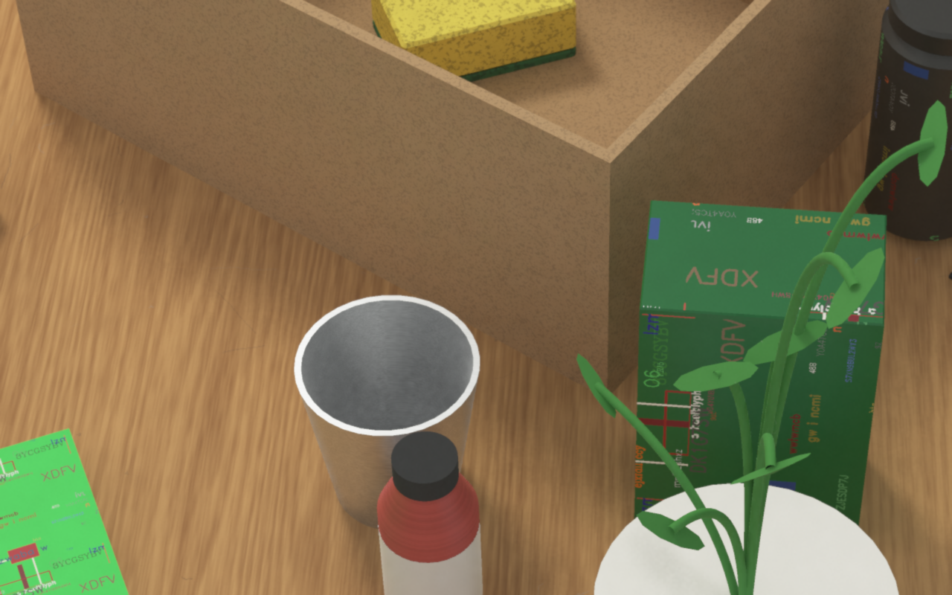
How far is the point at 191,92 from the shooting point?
142.9 cm

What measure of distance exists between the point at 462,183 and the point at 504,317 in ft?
0.289

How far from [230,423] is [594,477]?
0.188 metres

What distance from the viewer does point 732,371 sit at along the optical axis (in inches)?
39.61

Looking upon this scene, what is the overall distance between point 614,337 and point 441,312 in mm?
100

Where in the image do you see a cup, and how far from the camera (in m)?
(384, 388), 1.330 m

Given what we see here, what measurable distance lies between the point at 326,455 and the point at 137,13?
282 millimetres

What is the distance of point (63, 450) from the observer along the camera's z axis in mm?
1327

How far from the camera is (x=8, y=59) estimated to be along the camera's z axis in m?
1.551

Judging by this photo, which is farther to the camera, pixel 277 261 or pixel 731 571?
pixel 277 261

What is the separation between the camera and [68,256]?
1.444 m

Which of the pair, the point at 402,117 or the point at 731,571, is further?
the point at 402,117

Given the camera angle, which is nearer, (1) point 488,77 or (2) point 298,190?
(2) point 298,190

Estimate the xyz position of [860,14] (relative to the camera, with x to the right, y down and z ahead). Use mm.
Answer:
(205, -151, 1423)

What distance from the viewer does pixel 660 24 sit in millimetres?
1552

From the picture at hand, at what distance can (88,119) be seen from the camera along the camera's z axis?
4.970 feet

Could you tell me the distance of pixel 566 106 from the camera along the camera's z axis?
1.508 meters

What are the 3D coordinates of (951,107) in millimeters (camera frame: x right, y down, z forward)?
(241, -96, 1353)
